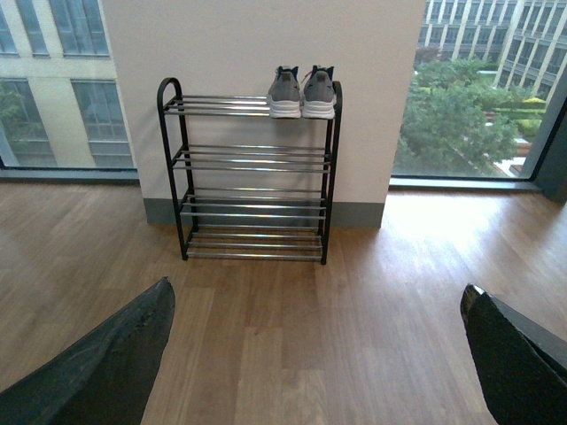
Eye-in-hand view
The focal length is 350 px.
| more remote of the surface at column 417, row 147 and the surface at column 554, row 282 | The surface at column 417, row 147 |
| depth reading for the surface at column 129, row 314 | 81 mm |
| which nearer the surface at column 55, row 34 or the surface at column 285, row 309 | The surface at column 285, row 309 |
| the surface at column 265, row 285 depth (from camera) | 1054 mm |
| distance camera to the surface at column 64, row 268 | 1109 mm |
